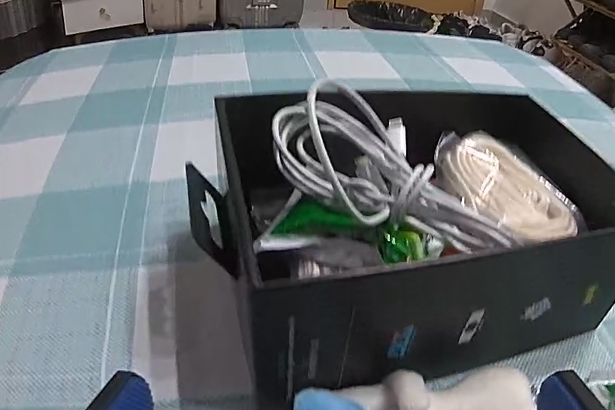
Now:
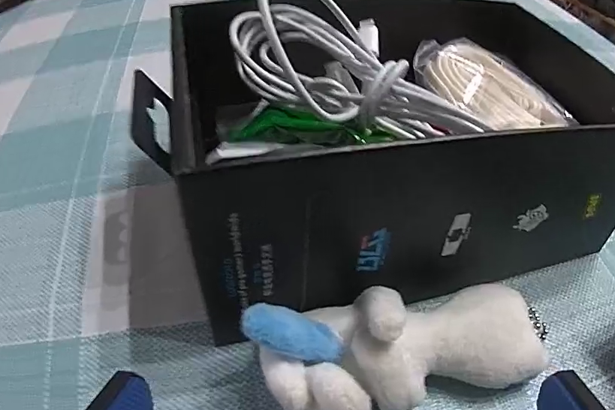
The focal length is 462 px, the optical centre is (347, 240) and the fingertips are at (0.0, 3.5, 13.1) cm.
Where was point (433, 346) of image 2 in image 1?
out of view
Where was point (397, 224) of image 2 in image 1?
[423, 320]
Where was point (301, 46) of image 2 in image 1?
[333, 141]
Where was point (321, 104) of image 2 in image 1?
[356, 204]
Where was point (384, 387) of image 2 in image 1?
out of view
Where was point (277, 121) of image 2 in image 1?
[315, 217]
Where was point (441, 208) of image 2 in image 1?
[460, 306]
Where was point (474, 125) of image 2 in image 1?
[492, 230]
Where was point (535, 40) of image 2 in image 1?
[545, 132]
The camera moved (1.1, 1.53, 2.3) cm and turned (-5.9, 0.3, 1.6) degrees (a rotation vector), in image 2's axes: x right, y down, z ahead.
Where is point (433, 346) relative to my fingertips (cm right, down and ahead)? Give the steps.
In image 1: out of view, so can't triangulate
Depth ≈ 13.6 cm
Right of the camera = (x − centre x) × depth ÷ focal length = (433 − 347) × 13.6 ÷ 462 = 2.5 cm
Down from the camera = (y − centre y) × depth ÷ focal length = (346 − 240) × 13.6 ÷ 462 = 3.1 cm
From the fingertips = (right, down, depth) − fingertips = (2.5, 3.1, 13.6) − (0.0, 3.5, 13.1) = (2.5, -0.4, 0.5) cm
Between the fingers? maybe
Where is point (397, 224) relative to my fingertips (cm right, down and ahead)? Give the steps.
In image 1: (423, 320)
Lens distortion: small
With the camera's turn undone = (423, 320) rotated by (5.9, -0.3, -1.6) degrees = (421, 270)
Shift in y = 270 − 224 = 46 px
Pixels from centre = 270 − 240 = 30 px
Depth = (focal length × move down − pixels from centre × move ahead) ÷ shift = (462 × 1.53 − 30 × 2.3) ÷ 46 = (706.86 − 69) ÷ 46 = 637.86 ÷ 46 = 13.9 cm
Right of the camera = (x − centre x) × depth ÷ focal length = (397 − 347) × 13.9 ÷ 462 = 1.5 cm
Down from the camera = (y − centre y) × depth ÷ focal length = (224 − 240) × 13.9 ÷ 462 = -0.5 cm
From the fingertips = (right, down, depth) − fingertips = (1.5, -0.5, 13.9) − (0.0, 3.5, 13.1) = (1.5, -4.0, 0.8) cm
Between the fingers? no
